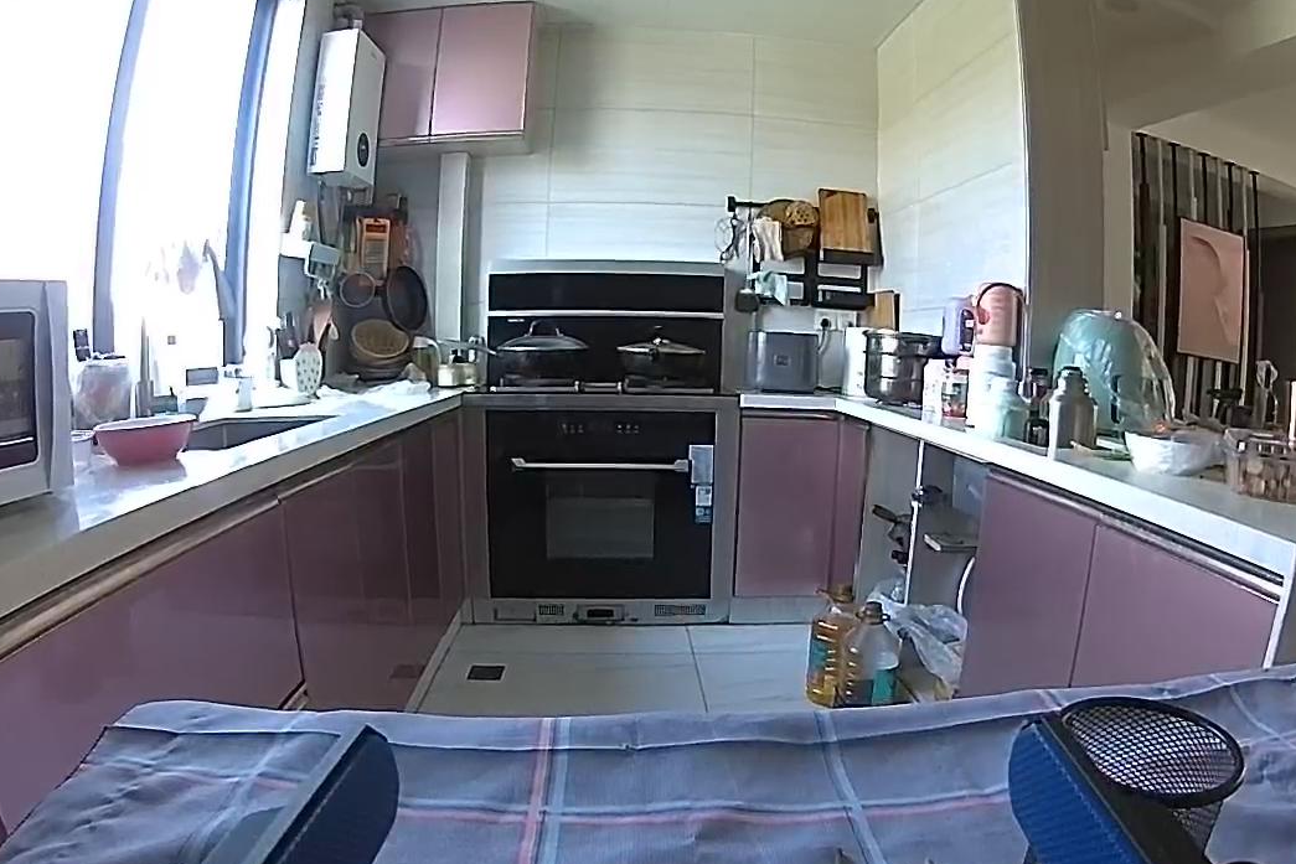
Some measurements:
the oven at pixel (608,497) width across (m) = 0.82
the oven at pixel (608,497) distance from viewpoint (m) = 2.49
